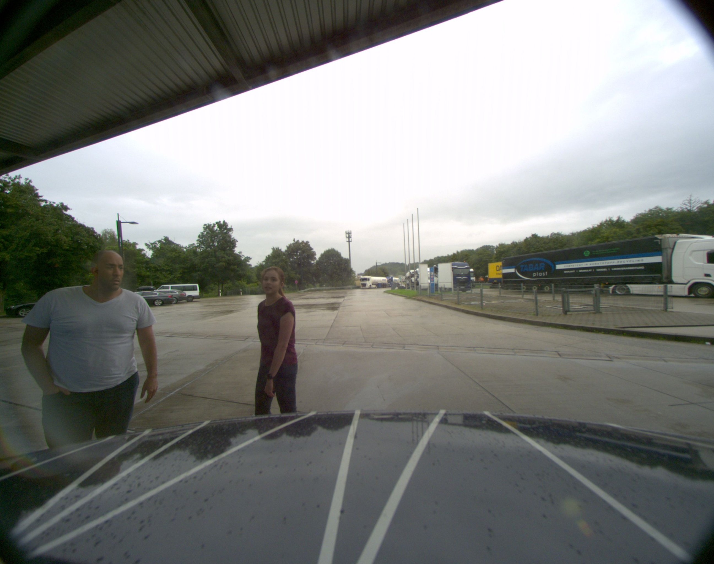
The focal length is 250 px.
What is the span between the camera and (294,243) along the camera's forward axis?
59.0 metres

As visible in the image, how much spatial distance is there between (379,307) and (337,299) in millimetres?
9306

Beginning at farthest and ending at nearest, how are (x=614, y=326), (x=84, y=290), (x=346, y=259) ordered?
(x=346, y=259) → (x=614, y=326) → (x=84, y=290)

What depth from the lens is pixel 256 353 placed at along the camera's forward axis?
1867 mm

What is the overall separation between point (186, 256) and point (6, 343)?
49.5 meters

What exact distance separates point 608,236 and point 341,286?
165 ft

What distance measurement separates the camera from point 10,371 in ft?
4.62

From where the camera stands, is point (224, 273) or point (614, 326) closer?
point (614, 326)

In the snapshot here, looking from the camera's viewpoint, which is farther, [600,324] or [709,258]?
[709,258]

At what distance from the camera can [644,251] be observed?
17070 millimetres

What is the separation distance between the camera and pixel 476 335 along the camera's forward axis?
7.47 metres

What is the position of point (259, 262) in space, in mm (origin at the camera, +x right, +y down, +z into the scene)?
(-23029, -5128, 58103)

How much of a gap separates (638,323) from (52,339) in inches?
463

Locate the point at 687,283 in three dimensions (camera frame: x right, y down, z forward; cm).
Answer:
(2003, -8, 1527)

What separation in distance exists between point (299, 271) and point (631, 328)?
2271 inches

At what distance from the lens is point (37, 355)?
143 cm

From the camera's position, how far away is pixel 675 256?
15.7 meters

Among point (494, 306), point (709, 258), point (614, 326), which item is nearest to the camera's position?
point (614, 326)

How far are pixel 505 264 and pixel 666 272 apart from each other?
525 inches

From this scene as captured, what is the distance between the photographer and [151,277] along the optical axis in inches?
1451

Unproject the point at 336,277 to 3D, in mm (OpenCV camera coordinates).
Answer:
(-5740, -1919, 64878)

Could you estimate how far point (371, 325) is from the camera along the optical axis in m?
9.57

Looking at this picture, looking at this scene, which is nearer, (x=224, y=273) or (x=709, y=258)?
(x=709, y=258)
